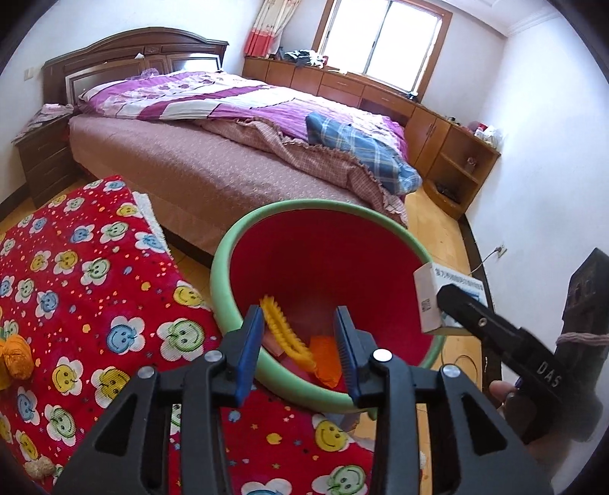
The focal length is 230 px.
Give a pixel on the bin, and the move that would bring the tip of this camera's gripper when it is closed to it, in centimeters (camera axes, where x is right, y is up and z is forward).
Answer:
(225, 262), offset (-6.2, 2.6, 5.3)

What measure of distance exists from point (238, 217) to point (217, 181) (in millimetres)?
113

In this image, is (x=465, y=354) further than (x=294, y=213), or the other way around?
(x=465, y=354)

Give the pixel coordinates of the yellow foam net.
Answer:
[286,335]

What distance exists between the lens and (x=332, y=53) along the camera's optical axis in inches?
92.60

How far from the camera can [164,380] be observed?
6.4 centimetres

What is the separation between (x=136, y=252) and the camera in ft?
0.631

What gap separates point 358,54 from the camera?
222.9 cm

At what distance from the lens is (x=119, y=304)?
0.503 ft

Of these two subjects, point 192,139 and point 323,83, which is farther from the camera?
point 323,83

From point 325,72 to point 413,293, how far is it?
293.6 centimetres

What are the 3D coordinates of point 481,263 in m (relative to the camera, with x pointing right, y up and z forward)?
(1.234, -0.082, 1.258)

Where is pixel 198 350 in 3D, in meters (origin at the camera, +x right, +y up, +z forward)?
(-0.075, -0.072, 0.148)

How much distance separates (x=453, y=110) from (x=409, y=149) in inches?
36.28

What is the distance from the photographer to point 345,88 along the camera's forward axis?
2.235 m

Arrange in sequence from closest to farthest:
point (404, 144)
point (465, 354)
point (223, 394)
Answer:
point (223, 394), point (465, 354), point (404, 144)

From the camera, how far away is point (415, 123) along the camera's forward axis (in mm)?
2105

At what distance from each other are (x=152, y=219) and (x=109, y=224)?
107mm

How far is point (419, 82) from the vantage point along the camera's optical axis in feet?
6.876
